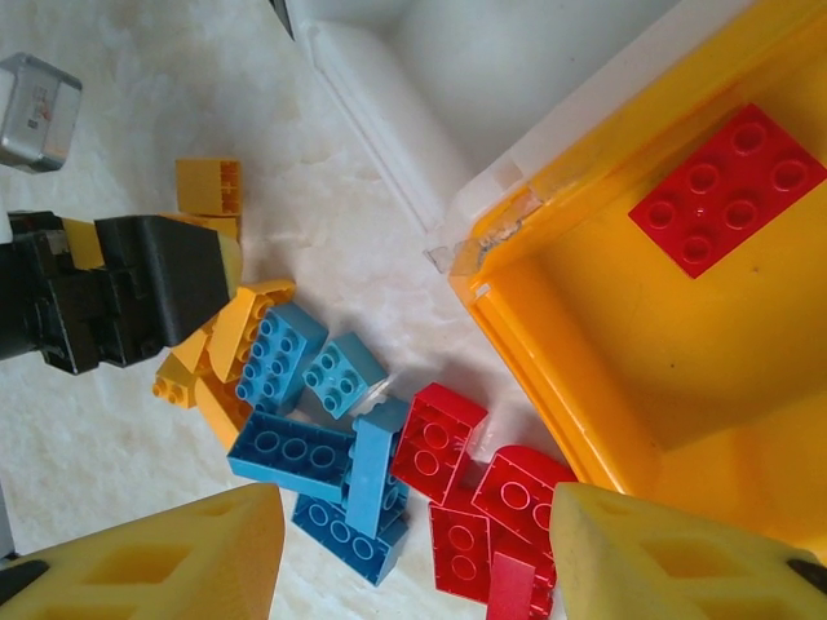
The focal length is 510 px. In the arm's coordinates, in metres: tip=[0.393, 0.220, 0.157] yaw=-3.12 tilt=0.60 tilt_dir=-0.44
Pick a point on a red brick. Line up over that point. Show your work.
Red brick: pixel (726, 187)
Spot straight below the gripper: (575, 357)
Offset right in the picture ≈ 0.043 m
Offset up in the picture ≈ 0.061 m
Picture right, in the arm's axes = (cos(yaw), sin(yaw)) = (cos(-3.12), sin(-3.12)) = (-1.000, -0.022)
Picture up, in the arm's axes = (-sin(yaw), cos(yaw)) = (0.022, -1.000)
Move = offset right × picture right + offset up × picture up = 0.043 × (-1.000, -0.022) + 0.061 × (0.022, -1.000) = (-0.042, -0.062) m
Goal = tip + move = (0.393, 0.220) + (-0.042, -0.062) = (0.351, 0.158) m
Distance to move = √((-0.042)² + (-0.062)²) = 0.075 m
Lined up before the move (within 0.02 m)? 0.075 ≥ 0.02, so no
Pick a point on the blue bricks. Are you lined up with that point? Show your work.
Blue bricks: pixel (312, 446)
Spot straight below the gripper: (575, 357)
Offset right in the picture ≈ -0.138 m
Offset up in the picture ≈ -0.072 m
Picture right, in the arm's axes = (cos(yaw), sin(yaw)) = (cos(-3.12), sin(-3.12)) = (-1.000, -0.022)
Picture up, in the arm's axes = (-sin(yaw), cos(yaw)) = (0.022, -1.000)
Move = offset right × picture right + offset up × picture up = -0.138 × (-1.000, -0.022) + (-0.072) × (0.022, -1.000) = (0.136, 0.075) m
Goal = tip + move = (0.393, 0.220) + (0.136, 0.075) = (0.529, 0.295) m
Distance to move = √(0.136² + 0.075²) = 0.155 m
Lined up (within 0.02 m)? 0.155 ≥ 0.02, so no
